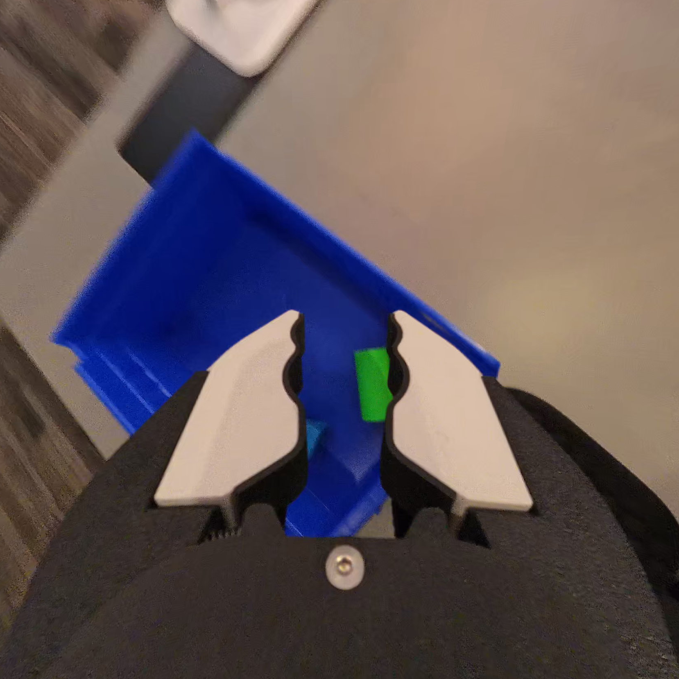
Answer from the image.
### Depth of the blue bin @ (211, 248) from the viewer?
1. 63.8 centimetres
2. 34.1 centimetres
2

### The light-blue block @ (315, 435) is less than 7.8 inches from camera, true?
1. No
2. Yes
1

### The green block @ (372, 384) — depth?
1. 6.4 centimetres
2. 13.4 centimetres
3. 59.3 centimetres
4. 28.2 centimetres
4

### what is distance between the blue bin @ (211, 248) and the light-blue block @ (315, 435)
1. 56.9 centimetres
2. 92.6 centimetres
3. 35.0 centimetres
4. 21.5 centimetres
4

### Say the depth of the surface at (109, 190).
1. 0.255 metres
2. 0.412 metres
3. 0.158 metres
2

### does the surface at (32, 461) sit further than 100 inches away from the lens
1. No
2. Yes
1

